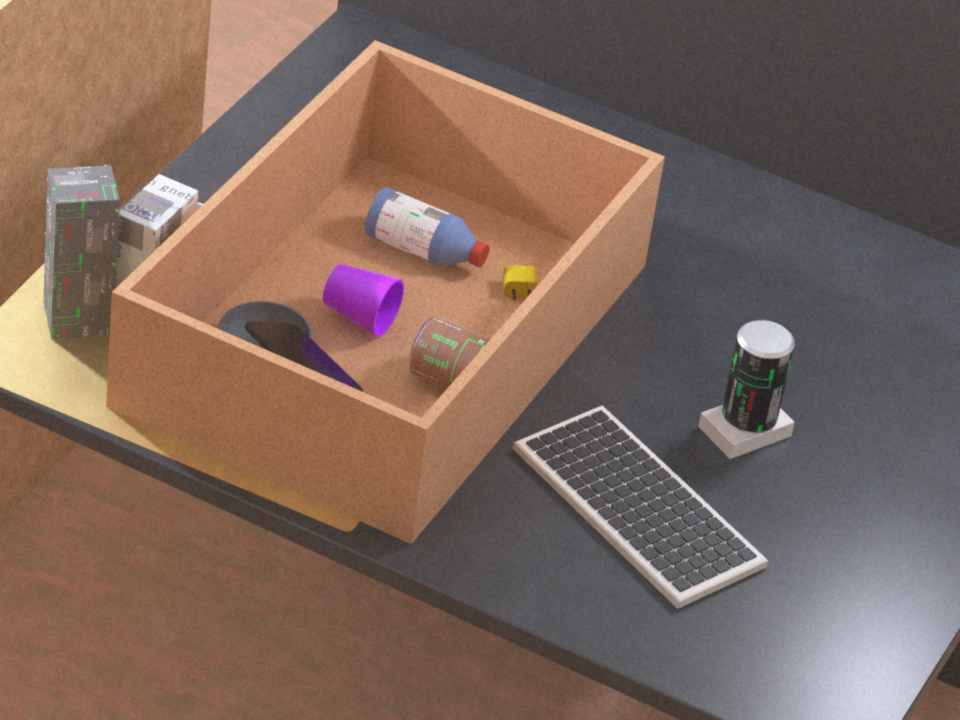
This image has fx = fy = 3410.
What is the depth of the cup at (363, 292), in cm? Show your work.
True span ≈ 6.2 cm
Endpoints: (351, 319), (374, 272)
Span in the image = √((374 - 351)² + (319 - 272)²) = 52 px
Depth = focal length × true span / span in the image = 3410 × 6.2 / 52 = 406.6 cm
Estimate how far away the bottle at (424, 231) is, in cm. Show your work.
True span ≈ 15.6 cm
Endpoints: (369, 208), (486, 257)
Span in the image = √((486 - 369)² + (257 - 208)²) = 127 px
Depth = focal length × true span / span in the image = 3410 × 15.6 / 127 = 418.9 cm
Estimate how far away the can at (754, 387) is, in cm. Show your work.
True span ≈ 13.2 cm
Endpoints: (745, 431), (770, 321)
Span in the image = √((770 - 745)² + (431 - 321)²) = 113 px
Depth = focal length × true span / span in the image = 3410 × 13.2 / 113 = 398.3 cm
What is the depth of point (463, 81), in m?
4.166
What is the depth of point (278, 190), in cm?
407.9
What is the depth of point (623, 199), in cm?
402.1
